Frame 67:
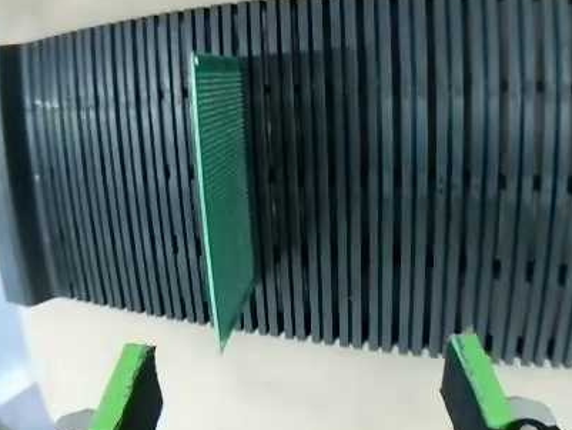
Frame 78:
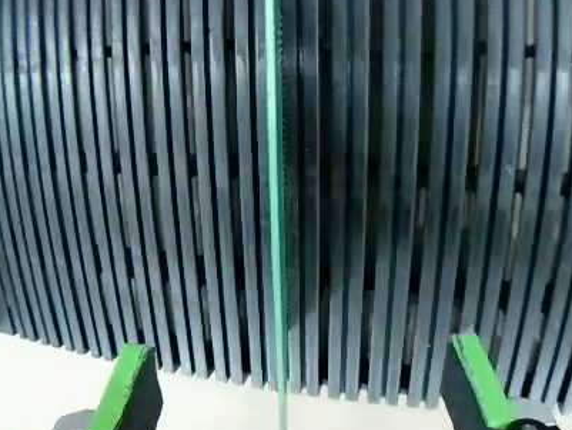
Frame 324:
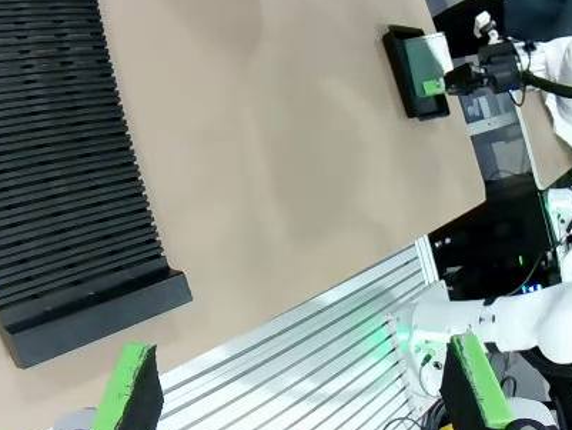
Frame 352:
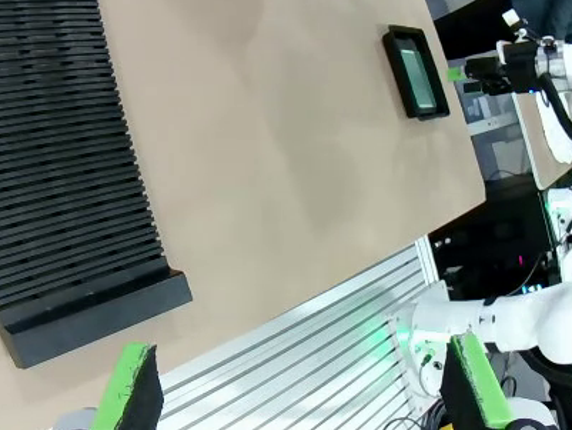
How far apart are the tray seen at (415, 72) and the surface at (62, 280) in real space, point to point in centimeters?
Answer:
79.1 cm.
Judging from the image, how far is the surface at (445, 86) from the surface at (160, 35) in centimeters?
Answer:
69.1 cm.
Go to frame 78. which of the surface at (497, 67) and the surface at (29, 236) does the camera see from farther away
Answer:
The surface at (29, 236).
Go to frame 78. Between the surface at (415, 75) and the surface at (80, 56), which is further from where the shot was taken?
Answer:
The surface at (80, 56).
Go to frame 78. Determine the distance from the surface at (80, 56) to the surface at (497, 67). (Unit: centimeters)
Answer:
14.6 cm.
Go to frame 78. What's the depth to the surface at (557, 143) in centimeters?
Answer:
14.6 cm.
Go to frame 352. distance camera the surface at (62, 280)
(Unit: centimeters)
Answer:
42.4 cm.
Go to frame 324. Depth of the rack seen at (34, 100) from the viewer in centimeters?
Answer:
43.4 cm.
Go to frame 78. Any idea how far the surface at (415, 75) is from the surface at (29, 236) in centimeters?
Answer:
17.2 cm.
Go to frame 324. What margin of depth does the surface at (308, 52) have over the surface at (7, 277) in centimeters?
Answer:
37.6 cm.
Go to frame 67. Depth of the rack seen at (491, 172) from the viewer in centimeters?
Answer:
21.6 cm.
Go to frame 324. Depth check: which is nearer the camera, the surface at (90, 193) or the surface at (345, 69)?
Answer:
The surface at (90, 193).
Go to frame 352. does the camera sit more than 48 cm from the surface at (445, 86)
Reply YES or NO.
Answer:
YES.
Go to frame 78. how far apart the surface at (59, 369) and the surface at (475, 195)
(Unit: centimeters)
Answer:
22.5 cm.
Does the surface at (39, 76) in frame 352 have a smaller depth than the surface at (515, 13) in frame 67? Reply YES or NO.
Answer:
NO.
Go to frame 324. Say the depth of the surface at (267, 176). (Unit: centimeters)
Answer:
65.9 cm.
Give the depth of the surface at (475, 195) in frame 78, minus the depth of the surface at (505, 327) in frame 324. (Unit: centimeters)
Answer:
-78.0 cm.
